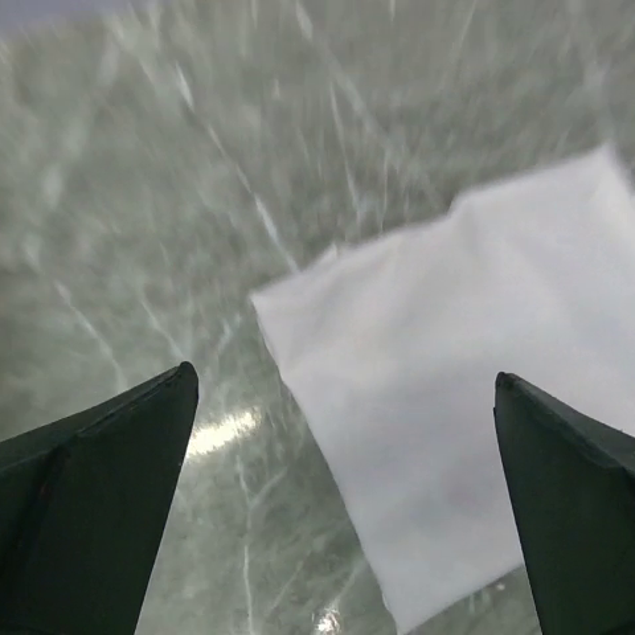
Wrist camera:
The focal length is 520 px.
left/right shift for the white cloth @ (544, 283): 13 cm right
